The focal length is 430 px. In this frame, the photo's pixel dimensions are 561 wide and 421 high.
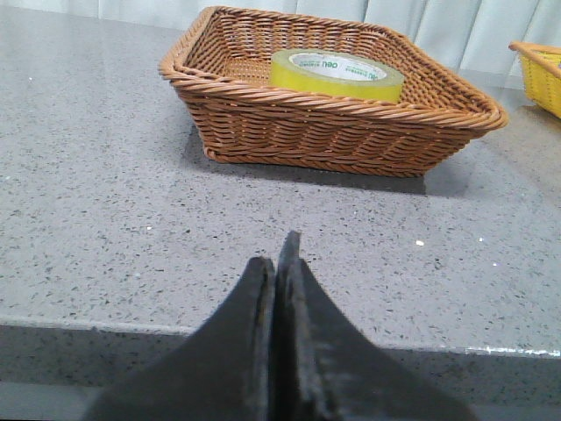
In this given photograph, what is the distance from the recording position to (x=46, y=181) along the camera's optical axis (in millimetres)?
263

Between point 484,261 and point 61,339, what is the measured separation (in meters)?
0.224

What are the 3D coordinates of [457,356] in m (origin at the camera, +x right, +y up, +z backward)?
(0.078, -0.074, -0.193)

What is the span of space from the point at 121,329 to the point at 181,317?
2.4cm

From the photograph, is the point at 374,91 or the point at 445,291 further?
the point at 374,91

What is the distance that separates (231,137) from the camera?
29.5 centimetres

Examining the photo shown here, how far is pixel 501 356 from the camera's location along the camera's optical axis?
0.642 feet

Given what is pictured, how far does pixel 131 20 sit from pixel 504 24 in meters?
0.626

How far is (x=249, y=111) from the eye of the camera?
0.898ft

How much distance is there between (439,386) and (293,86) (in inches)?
8.61

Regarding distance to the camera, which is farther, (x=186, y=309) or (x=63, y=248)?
(x=63, y=248)

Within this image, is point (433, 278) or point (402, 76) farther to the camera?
point (402, 76)

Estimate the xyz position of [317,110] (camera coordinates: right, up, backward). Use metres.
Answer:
(0.023, 0.051, -0.268)

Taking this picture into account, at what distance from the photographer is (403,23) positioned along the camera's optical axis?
72.9cm

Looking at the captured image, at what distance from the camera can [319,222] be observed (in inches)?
10.51

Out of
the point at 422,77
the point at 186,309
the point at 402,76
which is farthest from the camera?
the point at 422,77

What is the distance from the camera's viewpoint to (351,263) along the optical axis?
0.774 ft

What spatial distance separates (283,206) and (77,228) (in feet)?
0.393

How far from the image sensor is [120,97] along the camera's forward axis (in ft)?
1.330

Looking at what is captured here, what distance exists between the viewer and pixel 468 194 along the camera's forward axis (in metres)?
0.331

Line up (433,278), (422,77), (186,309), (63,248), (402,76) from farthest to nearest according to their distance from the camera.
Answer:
(422,77), (402,76), (433,278), (63,248), (186,309)

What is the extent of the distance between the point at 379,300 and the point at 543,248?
13.6cm

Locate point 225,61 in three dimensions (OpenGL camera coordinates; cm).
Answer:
(-6.6, 15.3, -51.1)
